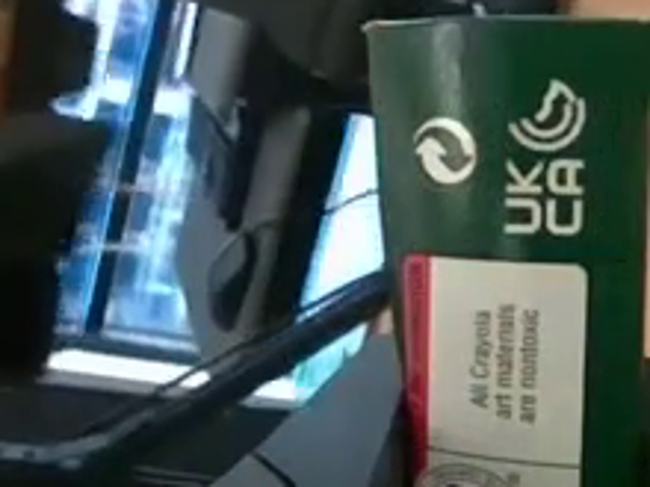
far object the point at <618, 95> vs the point at <270, 258>: The point at <270, 258>.
the point at <515, 411> depth value: 78 mm.
depth to the point at <536, 152>: 74 mm.
